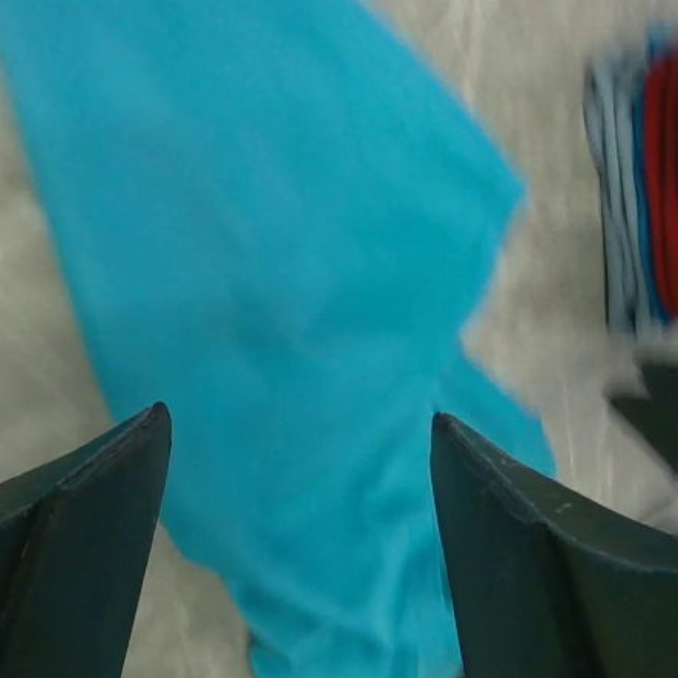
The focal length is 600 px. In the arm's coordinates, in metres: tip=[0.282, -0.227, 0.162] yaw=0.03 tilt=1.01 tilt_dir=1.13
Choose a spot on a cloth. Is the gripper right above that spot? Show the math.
Cloth: pixel (279, 210)
Spot straight below the gripper: (122, 383)
Error right in the picture ≈ 0.079 m
Error up in the picture ≈ 0.087 m
Picture right, in the arm's axes = (cos(yaw), sin(yaw)) = (cos(0.03), sin(0.03)) = (1.000, 0.030)
Picture up, in the arm's axes = (-sin(yaw), cos(yaw)) = (-0.030, 1.000)
Move = error right × picture right + error up × picture up = 0.079 × (1.000, 0.030) + 0.087 × (-0.030, 1.000) = (0.076, 0.089) m
New position = tip + move = (0.282, -0.227) + (0.076, 0.089) = (0.358, -0.138) m
Distance to move = √(0.076² + 0.089²) = 0.117 m
Lined up (within 0.02 m)? 0.117 ≥ 0.02, so no
